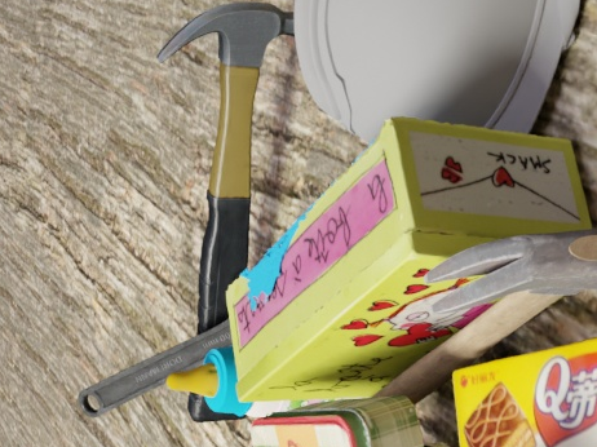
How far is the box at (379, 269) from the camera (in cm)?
66.5
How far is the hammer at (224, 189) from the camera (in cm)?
88.5
